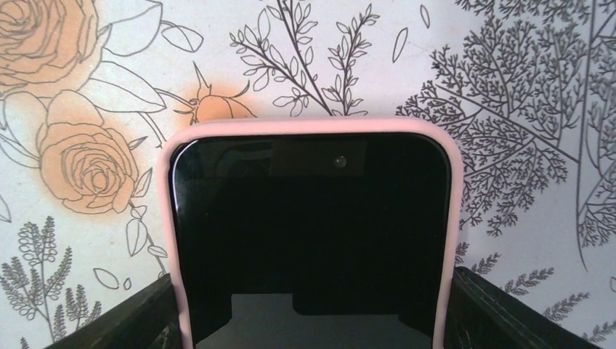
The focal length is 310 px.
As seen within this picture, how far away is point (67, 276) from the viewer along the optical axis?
94 millimetres

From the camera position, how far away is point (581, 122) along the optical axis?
93 mm

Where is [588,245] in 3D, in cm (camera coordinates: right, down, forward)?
(9.4, 2.3, 10.3)

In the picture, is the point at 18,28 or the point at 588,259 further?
the point at 588,259

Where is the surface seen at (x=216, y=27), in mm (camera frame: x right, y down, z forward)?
(-24, -38, 80)

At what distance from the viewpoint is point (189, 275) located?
0.263 ft

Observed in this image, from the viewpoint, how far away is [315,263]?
0.08 meters

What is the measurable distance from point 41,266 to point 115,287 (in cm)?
2.2

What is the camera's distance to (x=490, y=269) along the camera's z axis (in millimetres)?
103

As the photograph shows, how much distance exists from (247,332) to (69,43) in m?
0.09

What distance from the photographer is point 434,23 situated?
0.272ft

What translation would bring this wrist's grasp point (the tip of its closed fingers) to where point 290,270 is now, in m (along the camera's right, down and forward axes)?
(-0.007, -0.010, -0.014)

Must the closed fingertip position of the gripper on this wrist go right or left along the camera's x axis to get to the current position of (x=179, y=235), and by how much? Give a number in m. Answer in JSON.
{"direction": "left", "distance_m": 0.034}

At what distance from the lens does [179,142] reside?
0.07 meters

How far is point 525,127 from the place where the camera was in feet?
0.30

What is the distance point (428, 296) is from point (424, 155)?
1.59 inches

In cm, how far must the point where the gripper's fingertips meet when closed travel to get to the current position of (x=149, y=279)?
5.2

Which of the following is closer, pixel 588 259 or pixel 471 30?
pixel 471 30

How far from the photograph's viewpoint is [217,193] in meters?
0.07

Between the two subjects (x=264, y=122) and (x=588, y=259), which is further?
(x=588, y=259)

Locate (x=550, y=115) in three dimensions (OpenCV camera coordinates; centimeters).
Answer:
(7.2, -1.8, 9.2)

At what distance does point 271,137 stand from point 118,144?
0.150 feet

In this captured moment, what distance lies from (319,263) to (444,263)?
32mm

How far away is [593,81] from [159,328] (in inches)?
5.17
